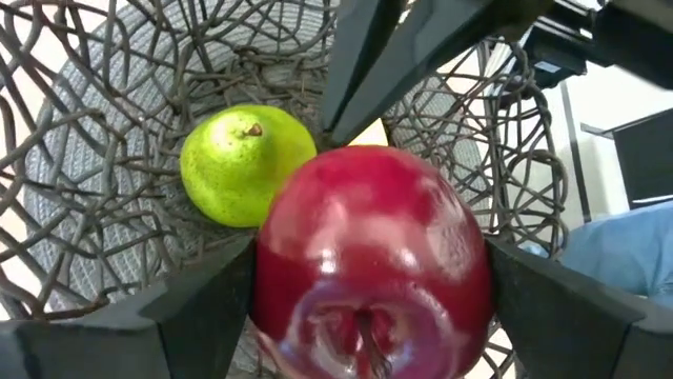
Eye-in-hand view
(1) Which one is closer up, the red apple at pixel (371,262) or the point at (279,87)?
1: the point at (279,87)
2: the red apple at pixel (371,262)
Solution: 2: the red apple at pixel (371,262)
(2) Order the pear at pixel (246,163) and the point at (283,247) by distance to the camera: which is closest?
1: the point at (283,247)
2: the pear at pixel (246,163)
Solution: 1: the point at (283,247)
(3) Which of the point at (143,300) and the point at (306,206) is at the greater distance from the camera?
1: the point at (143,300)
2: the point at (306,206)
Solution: 2: the point at (306,206)
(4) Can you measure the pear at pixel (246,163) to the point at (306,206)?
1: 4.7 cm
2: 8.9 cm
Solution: 2: 8.9 cm
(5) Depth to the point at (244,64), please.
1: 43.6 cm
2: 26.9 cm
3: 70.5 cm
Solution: 2: 26.9 cm
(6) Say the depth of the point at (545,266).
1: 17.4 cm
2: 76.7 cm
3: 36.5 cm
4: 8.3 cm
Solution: 4: 8.3 cm
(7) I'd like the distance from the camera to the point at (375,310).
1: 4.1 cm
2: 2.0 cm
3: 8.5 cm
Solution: 3: 8.5 cm
